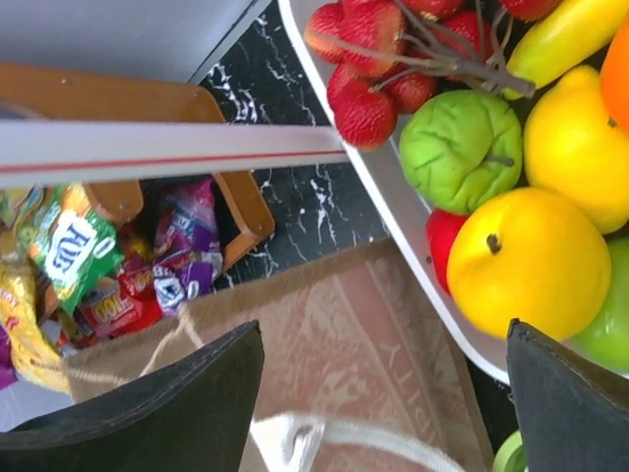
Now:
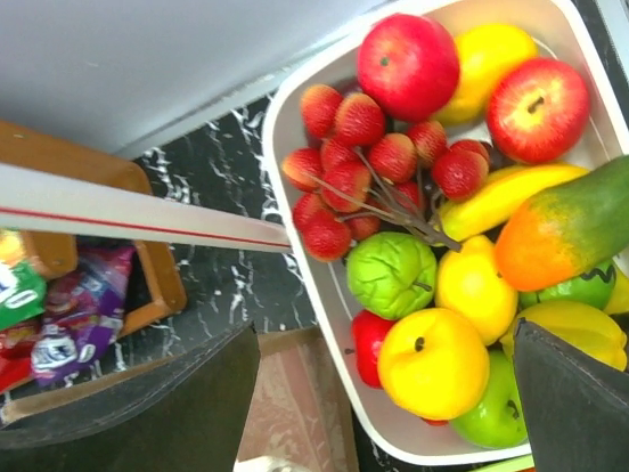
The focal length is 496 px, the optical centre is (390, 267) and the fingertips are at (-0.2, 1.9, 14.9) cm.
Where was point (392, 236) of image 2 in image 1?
[449, 96]
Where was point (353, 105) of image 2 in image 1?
out of view
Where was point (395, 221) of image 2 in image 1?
[442, 72]
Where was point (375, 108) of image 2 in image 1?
out of view
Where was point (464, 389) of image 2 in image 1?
[566, 302]
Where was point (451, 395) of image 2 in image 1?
[546, 312]
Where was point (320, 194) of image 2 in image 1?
[344, 60]
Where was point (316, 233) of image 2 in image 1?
[343, 112]
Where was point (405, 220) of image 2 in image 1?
[451, 66]
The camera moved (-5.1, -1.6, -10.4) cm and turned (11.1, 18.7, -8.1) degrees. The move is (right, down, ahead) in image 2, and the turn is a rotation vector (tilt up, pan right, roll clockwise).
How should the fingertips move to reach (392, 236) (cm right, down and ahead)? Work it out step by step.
Match in image 1: (449, 96)
Lens distortion: small
Corrected for the turn = (449, 96) rotated by (-11.1, -18.7, 8.1) degrees = (303, 196)
Disparity in x = 303 - 392 = -89 px
Pixels from centre = 303 - 390 = -87 px
Depth = (focal length × move right - pixels from centre × move ahead) / disparity = (496 × (-5.1) - (-87) × (-10.4)) / (-89) = (-2529.6 - 904.8) / (-89) = -3434.4 / (-89) = 38.6 cm
Right of the camera = (x - centre x) × depth / focal length = (392 - 390) × 38.6 / 496 = 0.2 cm
Down from the camera = (y - centre y) × depth / focal length = (236 - 267) × 38.6 / 496 = -2.4 cm
From the fingertips = (right, down, depth) - fingertips = (0.2, -2.4, 38.6) - (-0.2, 1.9, 14.9) = (0.4, -4.3, 23.7) cm
Between the fingers? no
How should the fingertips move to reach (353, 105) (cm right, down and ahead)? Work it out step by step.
Match in image 1: out of view, so can't triangulate
Depth by eye ≈ 35.3 cm
Right of the camera = (x - centre x) × depth / focal length = (353 - 390) × 35.3 / 496 = -2.6 cm
Down from the camera = (y - centre y) × depth / focal length = (105 - 267) × 35.3 / 496 = -11.5 cm
From the fingertips = (right, down, depth) - fingertips = (-2.6, -11.5, 35.3) - (-0.2, 1.9, 14.9) = (-2.4, -13.4, 20.4) cm
Between the fingers? no
